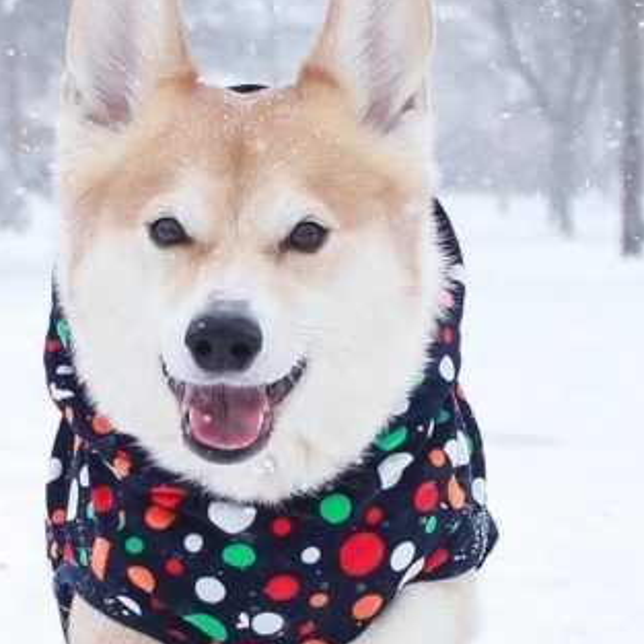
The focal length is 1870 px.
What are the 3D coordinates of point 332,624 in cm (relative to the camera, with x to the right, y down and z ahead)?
(2, 49, 303)

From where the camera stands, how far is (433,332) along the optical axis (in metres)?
3.25

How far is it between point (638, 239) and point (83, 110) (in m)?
25.7

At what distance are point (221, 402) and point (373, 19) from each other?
0.85 meters

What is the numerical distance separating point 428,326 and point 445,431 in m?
0.19

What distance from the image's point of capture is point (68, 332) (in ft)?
10.8

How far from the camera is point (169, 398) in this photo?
3.02m

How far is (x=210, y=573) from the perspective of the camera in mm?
2984

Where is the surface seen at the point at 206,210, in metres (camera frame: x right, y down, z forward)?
(-0.19, -0.18, 3.09)

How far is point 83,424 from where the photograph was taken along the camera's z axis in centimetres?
318

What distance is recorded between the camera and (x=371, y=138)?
3.38 meters

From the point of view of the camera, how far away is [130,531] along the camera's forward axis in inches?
119

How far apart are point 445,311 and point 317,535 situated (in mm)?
537

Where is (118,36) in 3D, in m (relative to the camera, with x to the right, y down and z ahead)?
(-0.37, -0.52, 3.39)

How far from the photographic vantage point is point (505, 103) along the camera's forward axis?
56677mm

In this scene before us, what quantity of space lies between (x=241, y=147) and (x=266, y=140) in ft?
0.15

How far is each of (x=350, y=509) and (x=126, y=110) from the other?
0.91 metres

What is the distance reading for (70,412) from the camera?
127 inches
